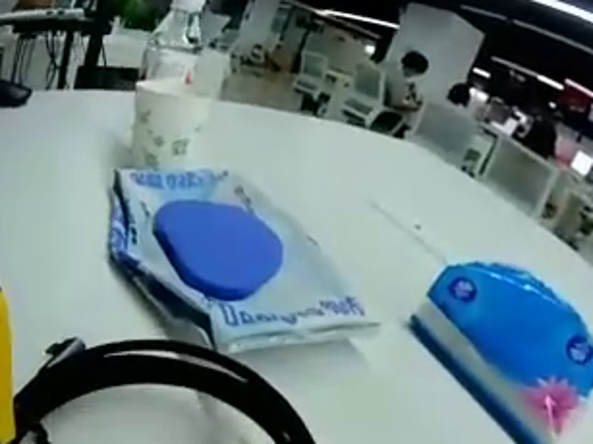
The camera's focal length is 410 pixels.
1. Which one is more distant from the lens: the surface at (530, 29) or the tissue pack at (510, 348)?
surface at (530, 29)
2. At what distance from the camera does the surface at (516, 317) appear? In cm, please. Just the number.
22.8
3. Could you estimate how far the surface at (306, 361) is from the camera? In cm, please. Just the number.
21.3
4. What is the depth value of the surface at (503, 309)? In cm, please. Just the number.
23.4
